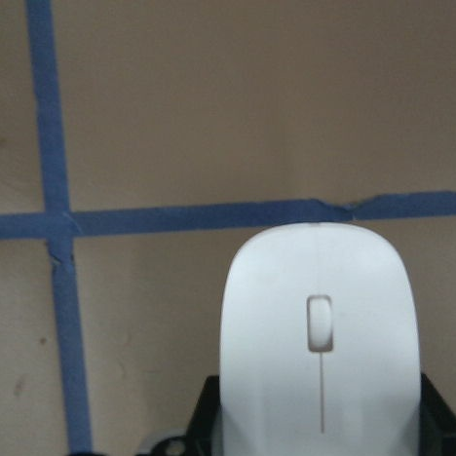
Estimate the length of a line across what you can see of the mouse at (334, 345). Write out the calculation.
Actual size ≈ 5.6 cm
Edge pixels: (220, 345), (417, 345)
Apparent size = 417 − 220 = 197 px
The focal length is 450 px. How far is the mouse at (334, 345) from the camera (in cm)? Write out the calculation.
Depth = focal length × actual size / apparent size = 450 × 5.6 / 197 = 12.8 cm
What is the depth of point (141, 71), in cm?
17.5
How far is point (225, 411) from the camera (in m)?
0.127
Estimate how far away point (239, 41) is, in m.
0.175
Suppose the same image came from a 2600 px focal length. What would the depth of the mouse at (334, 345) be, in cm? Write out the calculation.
Depth = focal length × actual size / apparent size = 2600 × 5.6 / 197 = 73.9 cm
